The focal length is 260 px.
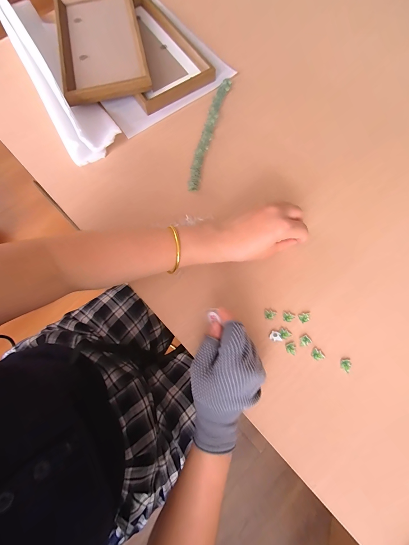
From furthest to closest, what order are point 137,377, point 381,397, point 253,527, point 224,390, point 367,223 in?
point 253,527 → point 137,377 → point 367,223 → point 381,397 → point 224,390

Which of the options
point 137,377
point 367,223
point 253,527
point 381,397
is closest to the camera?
point 381,397

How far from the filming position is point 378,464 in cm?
31.4

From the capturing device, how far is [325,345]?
0.353 m

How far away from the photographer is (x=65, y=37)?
1.561 feet

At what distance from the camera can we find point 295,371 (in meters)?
0.348

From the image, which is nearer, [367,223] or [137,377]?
[367,223]

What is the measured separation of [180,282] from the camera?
38.2 centimetres

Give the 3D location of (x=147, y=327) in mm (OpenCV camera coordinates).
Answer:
(-123, 118, 558)

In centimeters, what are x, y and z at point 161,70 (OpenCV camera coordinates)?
(-8.4, -39.8, 51.1)

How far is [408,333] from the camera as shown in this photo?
353 mm

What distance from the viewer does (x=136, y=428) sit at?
408mm

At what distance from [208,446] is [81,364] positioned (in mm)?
239

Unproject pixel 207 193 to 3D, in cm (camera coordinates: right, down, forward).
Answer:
(0.4, -12.8, 41.8)

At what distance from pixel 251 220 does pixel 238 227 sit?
1.8 centimetres

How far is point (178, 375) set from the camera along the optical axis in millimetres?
515

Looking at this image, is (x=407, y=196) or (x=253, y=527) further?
(x=253, y=527)

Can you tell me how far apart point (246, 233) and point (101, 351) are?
0.317 meters

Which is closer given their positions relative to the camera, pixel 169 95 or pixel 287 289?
pixel 287 289

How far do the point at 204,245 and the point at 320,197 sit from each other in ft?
0.712

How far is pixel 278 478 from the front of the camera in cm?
94.2

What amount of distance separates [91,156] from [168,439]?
1.651 feet

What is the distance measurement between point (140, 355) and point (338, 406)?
36.3cm
